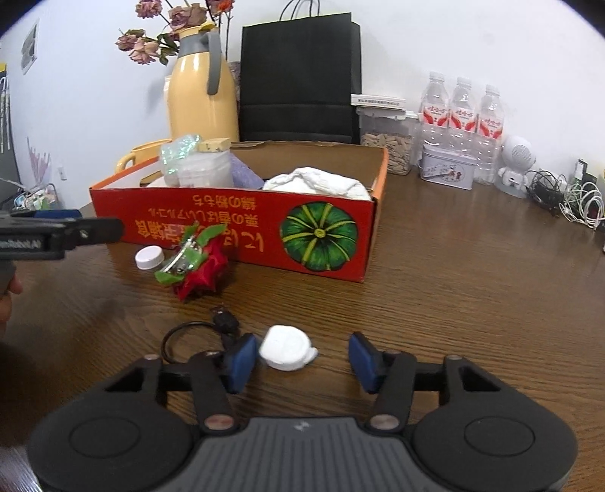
**At which pixel can you see the red cardboard box, and how far away, in centimeters?**
(235, 231), 22.9 centimeters

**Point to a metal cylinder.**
not in view

**Locate a white round lid and estimate the distance from the camera (centimeters).**
(286, 347), 15.6 centimeters

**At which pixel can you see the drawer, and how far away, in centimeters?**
no drawer in this image

